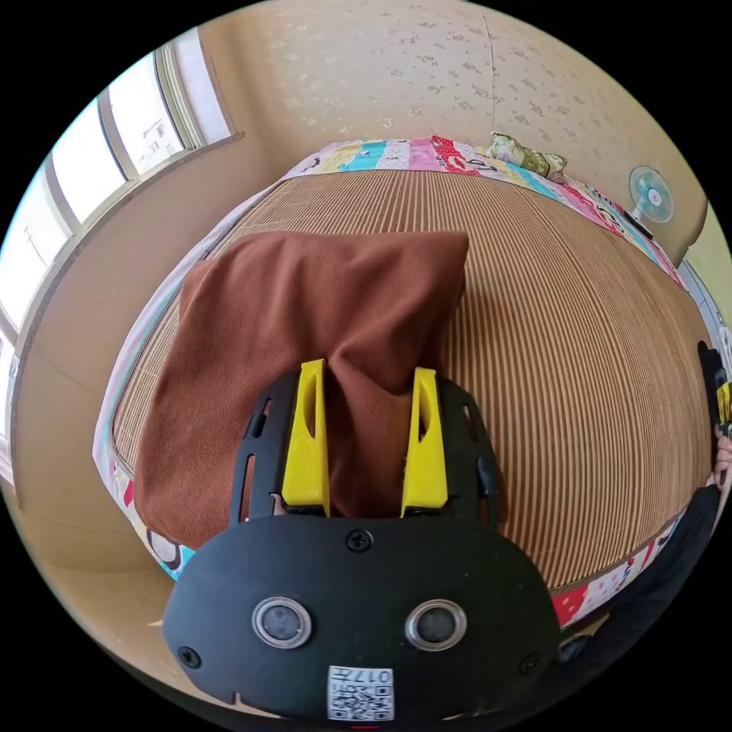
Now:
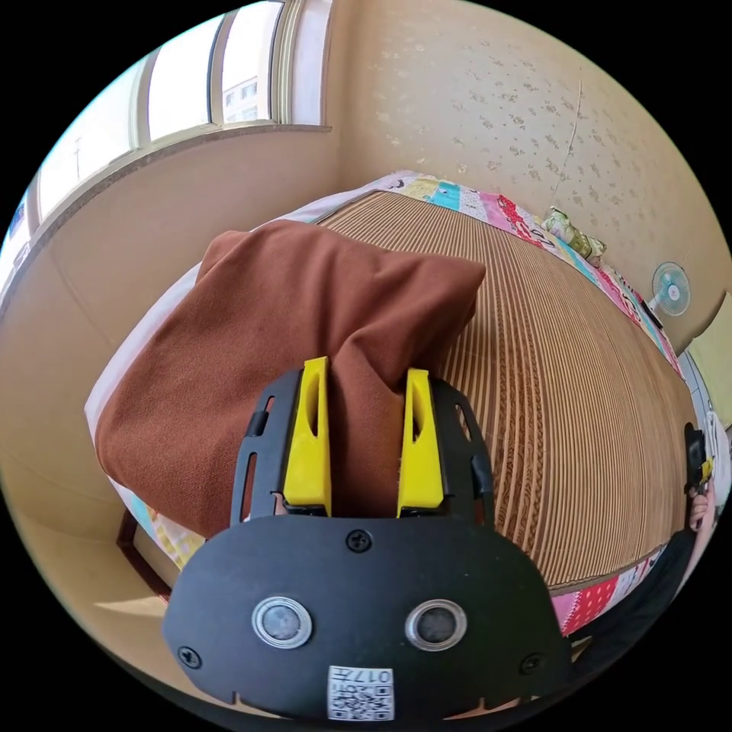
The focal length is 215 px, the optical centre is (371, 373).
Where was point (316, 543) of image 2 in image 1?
on the gripper
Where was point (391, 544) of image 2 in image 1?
on the gripper
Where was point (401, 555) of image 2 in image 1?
on the gripper
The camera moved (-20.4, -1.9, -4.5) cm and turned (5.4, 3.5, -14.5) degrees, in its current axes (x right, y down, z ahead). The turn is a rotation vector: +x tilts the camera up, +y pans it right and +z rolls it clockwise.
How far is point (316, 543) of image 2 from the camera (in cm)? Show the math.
Same point in image 1: it moves with the camera, so can't triangulate
Estimated depth ≈ 4.5 cm
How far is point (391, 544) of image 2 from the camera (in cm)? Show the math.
Same point in image 1: it moves with the camera, so can't triangulate
Estimated depth ≈ 4.5 cm
